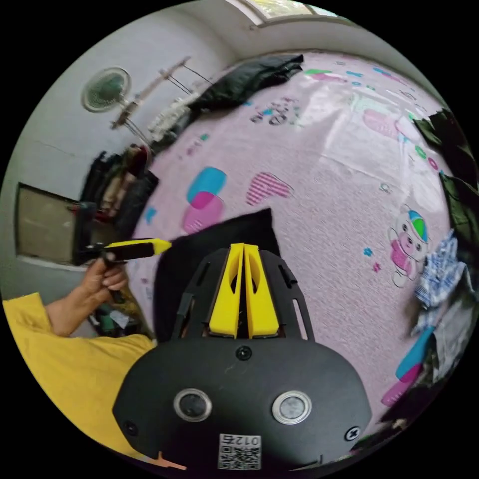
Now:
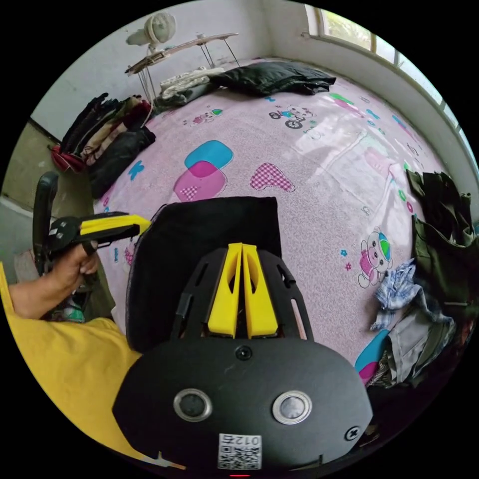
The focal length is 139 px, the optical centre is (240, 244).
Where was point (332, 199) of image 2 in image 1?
[341, 188]
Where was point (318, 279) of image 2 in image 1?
[340, 291]
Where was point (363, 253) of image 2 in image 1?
[394, 244]
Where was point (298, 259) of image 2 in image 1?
[312, 273]
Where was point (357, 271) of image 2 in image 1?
[389, 270]
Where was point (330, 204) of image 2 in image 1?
[340, 195]
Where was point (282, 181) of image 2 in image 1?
[279, 187]
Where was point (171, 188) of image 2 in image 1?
[180, 225]
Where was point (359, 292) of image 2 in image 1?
[395, 294]
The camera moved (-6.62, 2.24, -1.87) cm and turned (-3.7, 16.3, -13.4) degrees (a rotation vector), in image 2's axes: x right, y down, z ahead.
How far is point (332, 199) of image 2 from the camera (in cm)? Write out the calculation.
Match in image 1: (341, 188)
Lens distortion: too large to triangulate
Depth ~ 26.3 cm
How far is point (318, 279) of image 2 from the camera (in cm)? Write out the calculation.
Match in image 1: (340, 291)
Lens distortion: too large to triangulate
Depth ~ 23.7 cm
